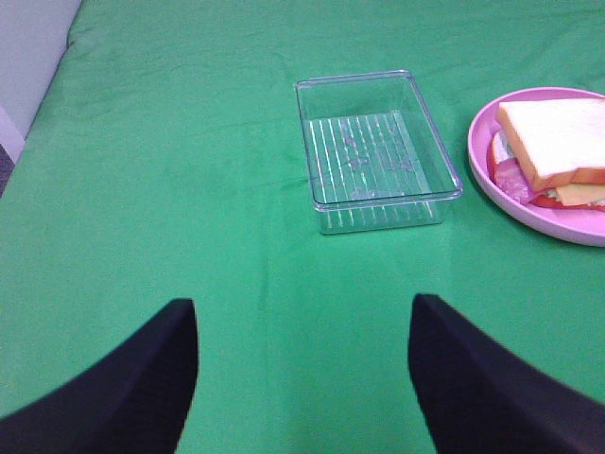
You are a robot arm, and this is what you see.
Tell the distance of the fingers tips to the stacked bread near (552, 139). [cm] 41
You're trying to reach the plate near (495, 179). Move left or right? right
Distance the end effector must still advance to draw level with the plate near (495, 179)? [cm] 33
